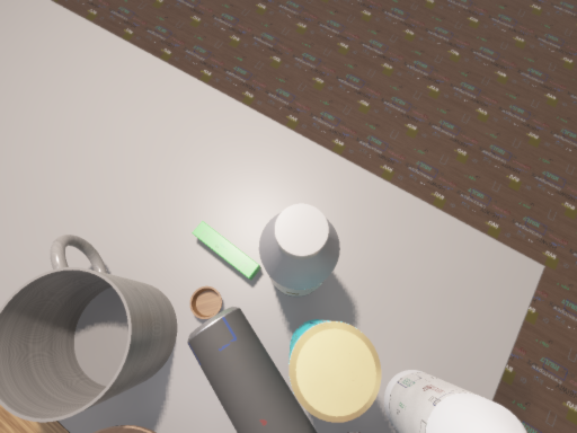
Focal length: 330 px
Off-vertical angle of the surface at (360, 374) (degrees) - 90 degrees
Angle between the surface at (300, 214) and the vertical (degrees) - 90 degrees
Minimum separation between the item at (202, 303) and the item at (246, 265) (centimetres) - 2.7 cm
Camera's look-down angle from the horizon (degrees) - 73 degrees
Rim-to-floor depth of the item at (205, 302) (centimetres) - 1.0 cm
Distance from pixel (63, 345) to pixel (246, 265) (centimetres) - 17.7 cm
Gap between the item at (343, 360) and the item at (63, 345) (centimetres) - 10.8 cm
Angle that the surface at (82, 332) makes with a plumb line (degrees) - 90 degrees
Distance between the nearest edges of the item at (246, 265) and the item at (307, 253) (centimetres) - 0.8 cm
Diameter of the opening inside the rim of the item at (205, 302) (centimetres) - 2.7 cm
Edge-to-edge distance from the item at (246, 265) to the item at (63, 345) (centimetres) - 6.2 cm
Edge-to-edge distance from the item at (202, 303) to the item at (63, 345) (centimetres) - 1.8 cm
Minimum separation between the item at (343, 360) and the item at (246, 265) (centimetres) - 6.4 cm
